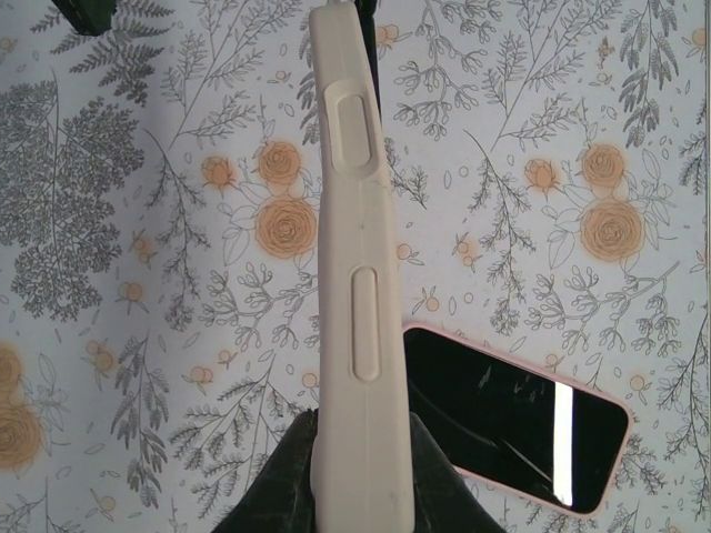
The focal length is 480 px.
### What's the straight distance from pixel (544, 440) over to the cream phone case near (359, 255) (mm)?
About 263 mm

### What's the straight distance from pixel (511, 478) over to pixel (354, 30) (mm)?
About 274 mm

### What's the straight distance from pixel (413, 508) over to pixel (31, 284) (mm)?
About 318 mm

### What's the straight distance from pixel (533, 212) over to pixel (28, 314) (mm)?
About 325 mm

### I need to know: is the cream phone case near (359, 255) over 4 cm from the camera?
Yes

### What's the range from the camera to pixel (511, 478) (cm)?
About 29.0 cm

